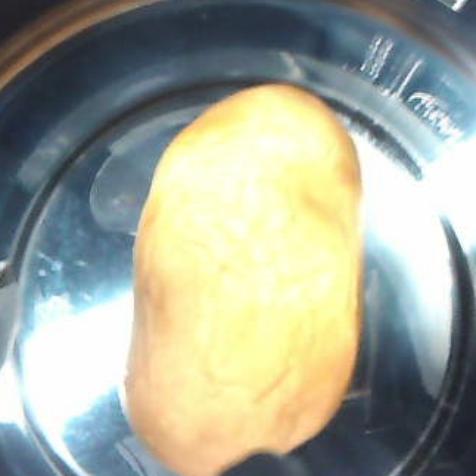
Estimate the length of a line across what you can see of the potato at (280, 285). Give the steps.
Physical size ≈ 4.6 cm
Opposite edges: (135, 276), (360, 291)
Apparent size = √((360 − 135)² + (291 − 276)²) = 225 px
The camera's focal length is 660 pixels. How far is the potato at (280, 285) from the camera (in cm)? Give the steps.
Distance from the camera = focal length × physical size ÷ apparent size = 660 × 4.6 ÷ 225 = 13.5 cm
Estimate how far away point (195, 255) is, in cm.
12.9
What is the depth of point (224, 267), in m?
0.13
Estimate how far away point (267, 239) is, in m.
0.13
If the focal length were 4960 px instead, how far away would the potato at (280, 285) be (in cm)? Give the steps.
Distance from the camera = focal length × physical size ÷ apparent size = 4960 × 4.6 ÷ 225 = 101.4 cm
